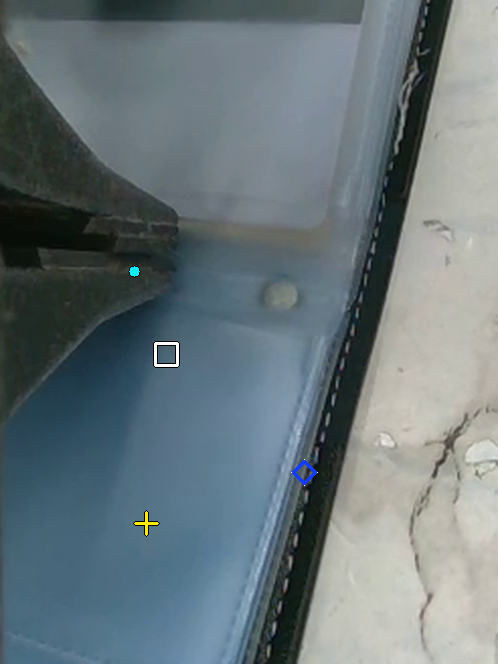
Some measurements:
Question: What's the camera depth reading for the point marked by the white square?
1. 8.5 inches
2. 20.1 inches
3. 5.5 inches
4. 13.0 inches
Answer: 3

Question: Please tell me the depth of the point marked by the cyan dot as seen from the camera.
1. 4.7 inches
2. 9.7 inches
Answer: 1

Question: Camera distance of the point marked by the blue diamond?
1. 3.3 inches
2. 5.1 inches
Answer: 2

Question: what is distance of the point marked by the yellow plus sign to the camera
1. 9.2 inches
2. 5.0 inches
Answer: 2

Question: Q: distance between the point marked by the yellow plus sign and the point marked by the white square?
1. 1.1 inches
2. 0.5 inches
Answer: 1

